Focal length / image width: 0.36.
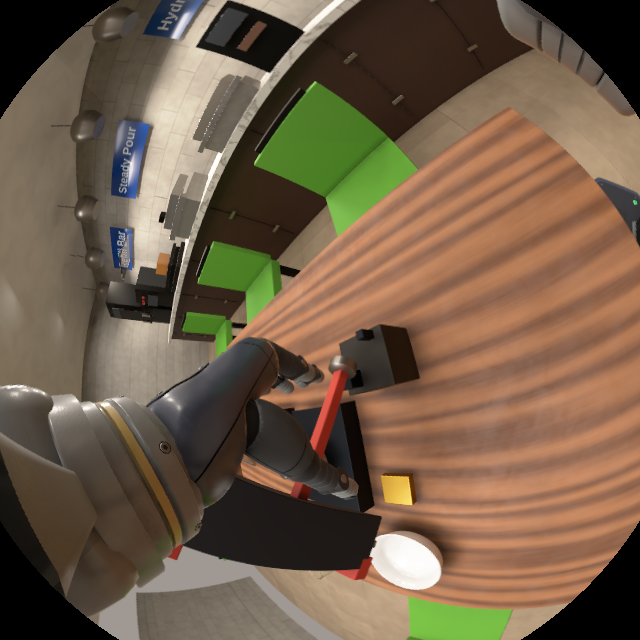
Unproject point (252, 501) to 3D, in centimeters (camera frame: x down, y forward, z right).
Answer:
(17.0, 15.9, -6.3)

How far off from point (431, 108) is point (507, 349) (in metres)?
1.881

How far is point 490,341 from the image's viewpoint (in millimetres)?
284

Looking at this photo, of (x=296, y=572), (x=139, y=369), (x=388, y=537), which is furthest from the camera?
(x=139, y=369)

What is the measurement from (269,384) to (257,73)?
2998 mm

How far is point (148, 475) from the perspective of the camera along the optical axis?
0.122 feet

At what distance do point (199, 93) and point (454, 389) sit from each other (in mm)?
3211

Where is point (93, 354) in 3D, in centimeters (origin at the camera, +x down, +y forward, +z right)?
(76.2, 320.8, -500.5)

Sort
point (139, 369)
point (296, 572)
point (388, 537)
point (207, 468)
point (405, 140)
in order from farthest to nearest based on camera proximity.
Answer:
1. point (139, 369)
2. point (296, 572)
3. point (405, 140)
4. point (388, 537)
5. point (207, 468)

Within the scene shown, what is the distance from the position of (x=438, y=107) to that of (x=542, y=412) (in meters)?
1.994

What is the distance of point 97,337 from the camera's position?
3388 mm

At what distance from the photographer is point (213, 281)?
164.3 cm

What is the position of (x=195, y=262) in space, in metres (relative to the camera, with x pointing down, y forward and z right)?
(-0.659, 2.286, -1.426)

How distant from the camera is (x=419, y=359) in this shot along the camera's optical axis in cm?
38.3

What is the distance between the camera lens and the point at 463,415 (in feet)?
0.986

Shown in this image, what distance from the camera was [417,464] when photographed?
0.345 m

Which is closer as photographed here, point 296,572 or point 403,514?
point 403,514

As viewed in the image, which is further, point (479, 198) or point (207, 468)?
point (479, 198)

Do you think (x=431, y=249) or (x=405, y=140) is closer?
(x=431, y=249)

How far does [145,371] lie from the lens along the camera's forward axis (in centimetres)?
395.9

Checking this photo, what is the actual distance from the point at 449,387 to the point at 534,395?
15.0cm

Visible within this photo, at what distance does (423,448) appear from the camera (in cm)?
34.4

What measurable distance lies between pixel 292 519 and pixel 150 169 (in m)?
3.701
